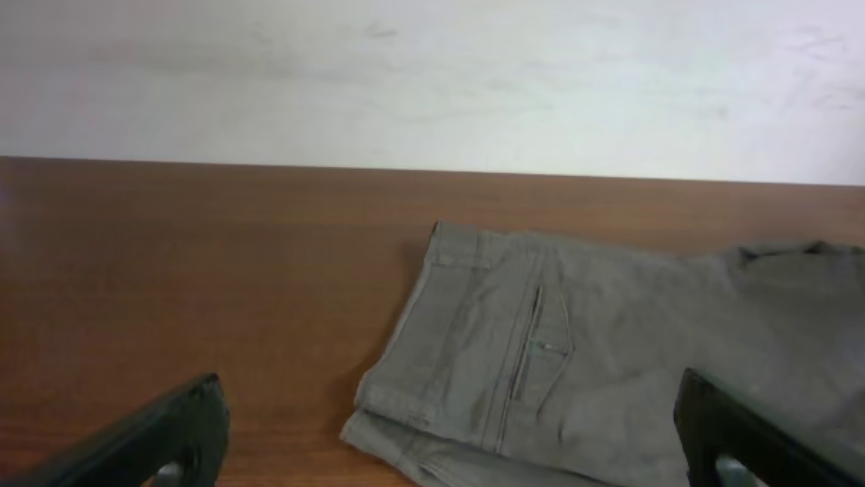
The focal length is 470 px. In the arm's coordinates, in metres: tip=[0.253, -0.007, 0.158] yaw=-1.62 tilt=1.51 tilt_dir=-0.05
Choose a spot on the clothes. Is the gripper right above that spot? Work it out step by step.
Clothes: pixel (640, 359)
Going straight down, the gripper lands: below the picture
Offset right in the picture ≈ 0.151 m
Offset up in the picture ≈ 0.190 m
Picture right, in the arm's axes = (cos(yaw), sin(yaw)) = (cos(-1.62), sin(-1.62)) = (-0.049, -0.999)
Picture up, in the arm's axes = (-sin(yaw), cos(yaw)) = (0.999, -0.049)
Move = offset right · picture right + offset up · picture up = 0.151 · (-0.049, -0.999) + 0.190 · (0.999, -0.049) = (0.182, -0.160) m
Goal = tip + move = (0.253, -0.007) + (0.182, -0.160) = (0.435, -0.167) m
Distance to move = √(0.182² + (-0.160)²) = 0.242 m
Lined up (within 0.02 m)? 0.242 ≥ 0.02, so no
